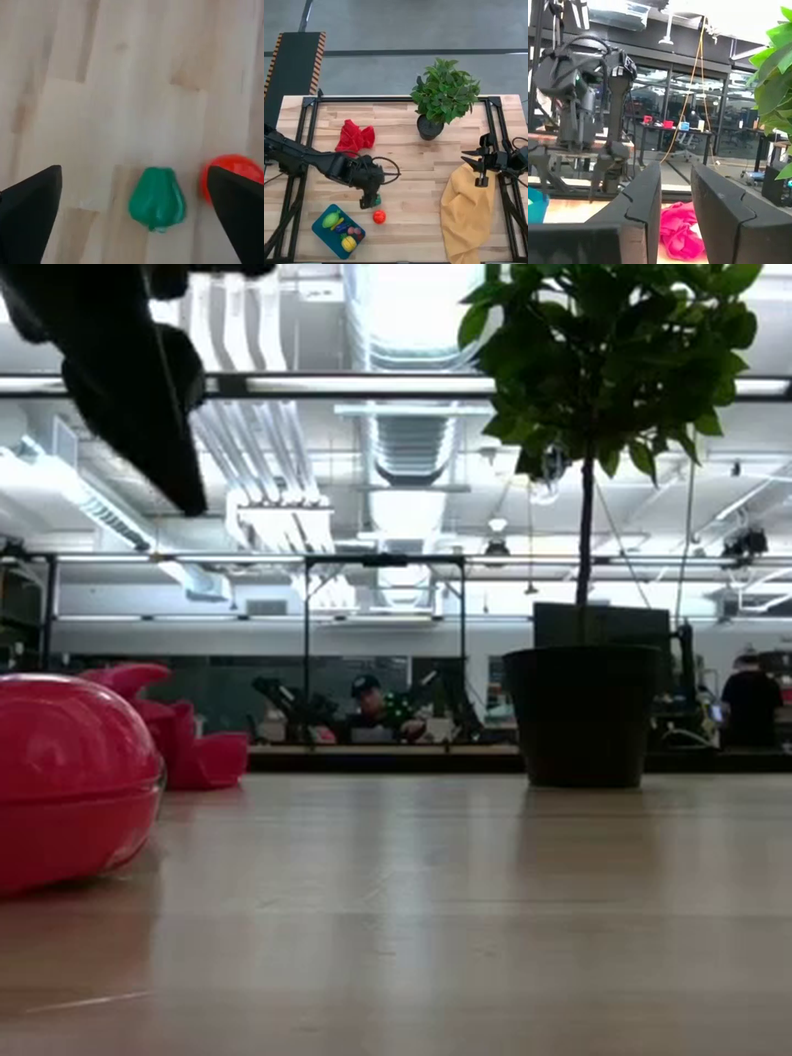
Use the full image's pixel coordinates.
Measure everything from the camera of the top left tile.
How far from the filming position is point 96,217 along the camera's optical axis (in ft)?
0.895

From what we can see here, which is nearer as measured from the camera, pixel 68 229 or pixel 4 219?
pixel 4 219

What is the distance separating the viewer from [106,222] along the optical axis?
27.4cm

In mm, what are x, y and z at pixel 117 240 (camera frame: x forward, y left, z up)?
(273, 18, -126)

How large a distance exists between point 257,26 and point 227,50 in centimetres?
5.8

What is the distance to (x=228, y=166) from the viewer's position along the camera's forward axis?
0.838 ft

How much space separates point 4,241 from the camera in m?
0.058

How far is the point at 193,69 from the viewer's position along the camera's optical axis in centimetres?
30.6

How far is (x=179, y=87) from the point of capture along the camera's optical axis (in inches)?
11.85

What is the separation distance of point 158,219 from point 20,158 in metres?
0.169

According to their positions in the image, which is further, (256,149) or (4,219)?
(256,149)

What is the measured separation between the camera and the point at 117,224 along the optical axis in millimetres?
275

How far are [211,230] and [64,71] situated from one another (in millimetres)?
260

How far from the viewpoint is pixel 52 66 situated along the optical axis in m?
0.286

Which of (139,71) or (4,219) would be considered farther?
(139,71)

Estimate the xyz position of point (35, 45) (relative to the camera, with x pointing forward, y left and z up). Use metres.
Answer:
(0.286, 0.120, 0.107)

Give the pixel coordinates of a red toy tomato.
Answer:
[246,170]

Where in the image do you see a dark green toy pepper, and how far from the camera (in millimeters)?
(157, 197), 246 millimeters
